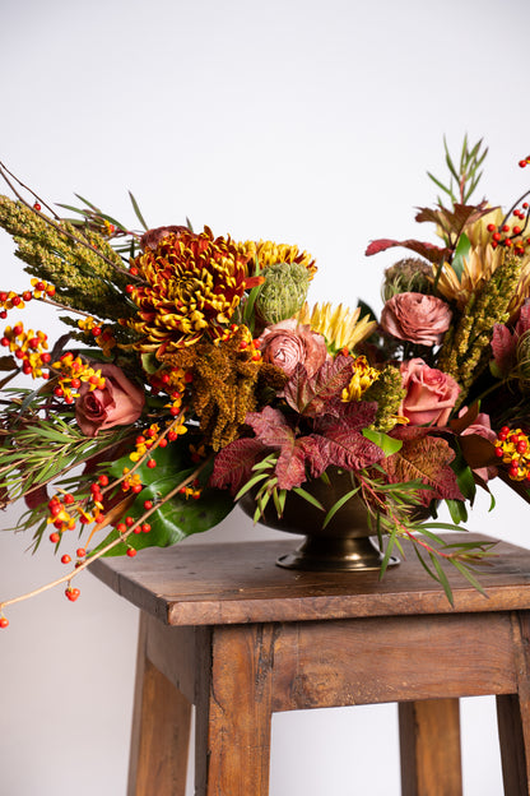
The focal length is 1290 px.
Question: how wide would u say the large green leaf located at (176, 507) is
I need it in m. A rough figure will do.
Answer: 0.1 meters.

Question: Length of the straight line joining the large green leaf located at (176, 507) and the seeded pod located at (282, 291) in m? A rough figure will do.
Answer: 0.2 meters.

